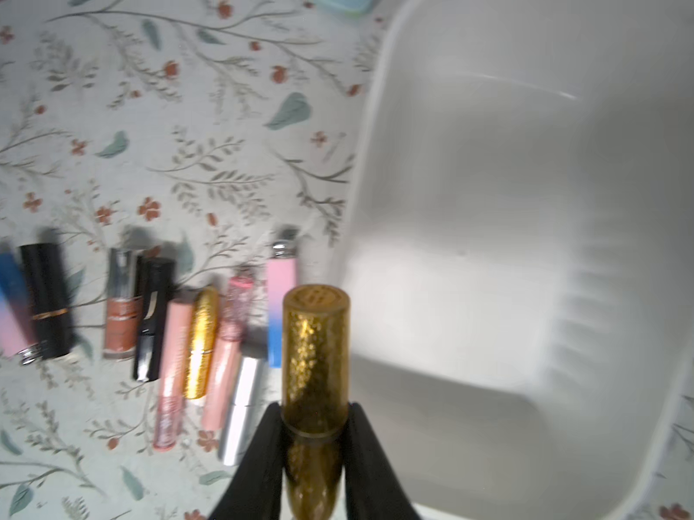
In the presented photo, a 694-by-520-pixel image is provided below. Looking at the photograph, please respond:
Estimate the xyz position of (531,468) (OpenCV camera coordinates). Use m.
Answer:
(0.109, 0.116, 0.189)

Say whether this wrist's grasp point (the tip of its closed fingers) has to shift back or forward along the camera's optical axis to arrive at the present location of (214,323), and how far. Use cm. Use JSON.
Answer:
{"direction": "forward", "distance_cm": 10.4}

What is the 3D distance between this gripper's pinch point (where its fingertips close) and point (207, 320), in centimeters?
13.6

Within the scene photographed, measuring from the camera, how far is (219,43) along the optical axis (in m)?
0.19

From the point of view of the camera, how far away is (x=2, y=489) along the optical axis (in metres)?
0.21

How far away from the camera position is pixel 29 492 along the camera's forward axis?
8.48 inches

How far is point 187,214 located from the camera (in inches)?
7.99

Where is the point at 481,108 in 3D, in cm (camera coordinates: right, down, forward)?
(8.6, -9.1, 19.7)

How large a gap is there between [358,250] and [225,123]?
0.13m

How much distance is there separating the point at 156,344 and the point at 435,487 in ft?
0.64

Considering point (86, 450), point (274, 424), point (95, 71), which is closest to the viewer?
point (274, 424)

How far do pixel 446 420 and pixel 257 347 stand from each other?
0.459ft

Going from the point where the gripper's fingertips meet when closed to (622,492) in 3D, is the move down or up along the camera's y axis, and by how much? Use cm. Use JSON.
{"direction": "down", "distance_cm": 5.7}

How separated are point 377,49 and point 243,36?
92 millimetres

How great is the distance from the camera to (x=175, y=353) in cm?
19.8

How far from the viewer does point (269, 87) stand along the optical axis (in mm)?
197

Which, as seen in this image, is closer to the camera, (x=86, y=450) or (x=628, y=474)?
(x=628, y=474)

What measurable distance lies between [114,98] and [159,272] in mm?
123

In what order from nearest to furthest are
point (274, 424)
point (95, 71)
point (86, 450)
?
point (274, 424) → point (95, 71) → point (86, 450)

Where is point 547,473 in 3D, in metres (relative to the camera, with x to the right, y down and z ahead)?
(0.115, 0.115, 0.184)

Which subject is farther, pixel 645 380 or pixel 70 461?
pixel 70 461

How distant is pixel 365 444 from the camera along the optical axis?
0.07 metres

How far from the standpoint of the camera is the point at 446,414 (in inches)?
8.37

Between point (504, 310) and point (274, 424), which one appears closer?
point (274, 424)

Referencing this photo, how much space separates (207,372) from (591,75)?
0.987ft

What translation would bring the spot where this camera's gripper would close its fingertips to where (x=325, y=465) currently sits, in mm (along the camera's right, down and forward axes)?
(3, 4, -14)

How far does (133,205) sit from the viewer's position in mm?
201
